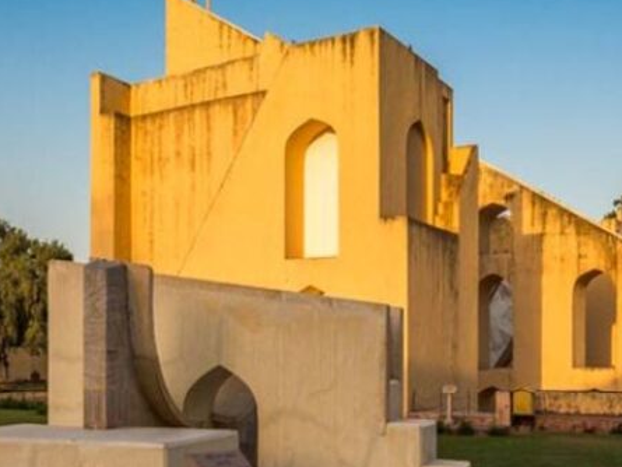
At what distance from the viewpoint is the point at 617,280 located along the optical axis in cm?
2365

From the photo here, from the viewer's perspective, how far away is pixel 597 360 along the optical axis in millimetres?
27589

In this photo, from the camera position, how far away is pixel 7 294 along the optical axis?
1611 inches

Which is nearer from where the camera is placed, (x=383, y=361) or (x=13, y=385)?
(x=383, y=361)

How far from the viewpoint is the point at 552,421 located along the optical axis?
17.9m

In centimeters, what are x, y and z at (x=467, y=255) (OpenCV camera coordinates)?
(415, 58, 2290)

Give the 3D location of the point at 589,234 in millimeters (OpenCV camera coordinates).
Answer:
(7722, 33, 24155)

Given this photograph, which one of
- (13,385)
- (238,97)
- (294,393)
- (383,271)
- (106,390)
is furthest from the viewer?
(13,385)

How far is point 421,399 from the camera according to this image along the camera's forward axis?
20.0 meters

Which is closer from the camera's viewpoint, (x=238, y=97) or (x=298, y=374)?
(x=298, y=374)

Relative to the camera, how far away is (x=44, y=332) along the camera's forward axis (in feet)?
131

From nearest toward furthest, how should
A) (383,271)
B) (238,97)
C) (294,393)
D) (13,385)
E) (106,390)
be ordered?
(106,390)
(294,393)
(383,271)
(238,97)
(13,385)

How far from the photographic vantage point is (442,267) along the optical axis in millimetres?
21058

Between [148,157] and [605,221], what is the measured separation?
1709 centimetres

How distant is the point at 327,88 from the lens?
806 inches

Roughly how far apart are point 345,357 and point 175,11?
21.6m

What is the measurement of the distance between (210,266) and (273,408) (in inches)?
560

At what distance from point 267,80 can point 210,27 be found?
195 inches

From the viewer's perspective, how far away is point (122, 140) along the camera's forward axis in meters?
24.7

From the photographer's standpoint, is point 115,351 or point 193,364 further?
point 193,364

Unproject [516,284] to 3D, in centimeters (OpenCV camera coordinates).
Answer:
(592, 148, 2489)

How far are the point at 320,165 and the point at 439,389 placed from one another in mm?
6339

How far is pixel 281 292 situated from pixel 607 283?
72.5ft
